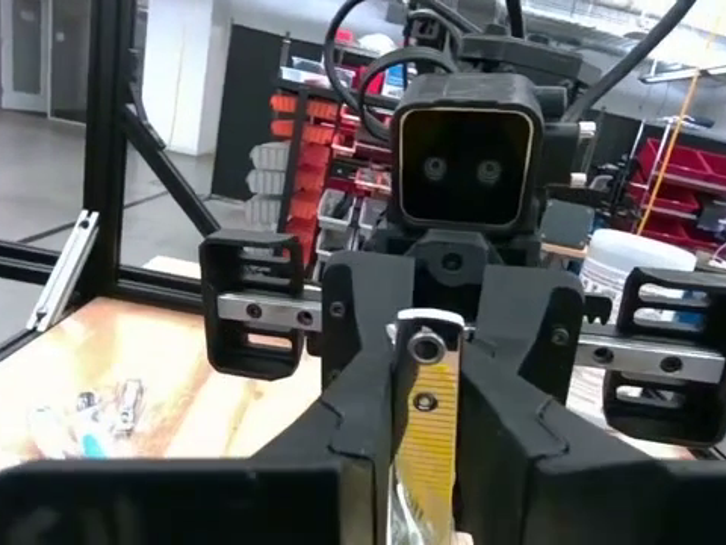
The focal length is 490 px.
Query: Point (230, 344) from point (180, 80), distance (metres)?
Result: A string stretched from point (230, 344) to point (180, 80) would measure 5.13 meters.
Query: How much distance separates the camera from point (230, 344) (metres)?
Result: The photo places point (230, 344) at a depth of 0.19 meters.
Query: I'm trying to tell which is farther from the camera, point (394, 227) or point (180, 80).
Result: Of point (394, 227) and point (180, 80), the one with the larger depth is point (180, 80).
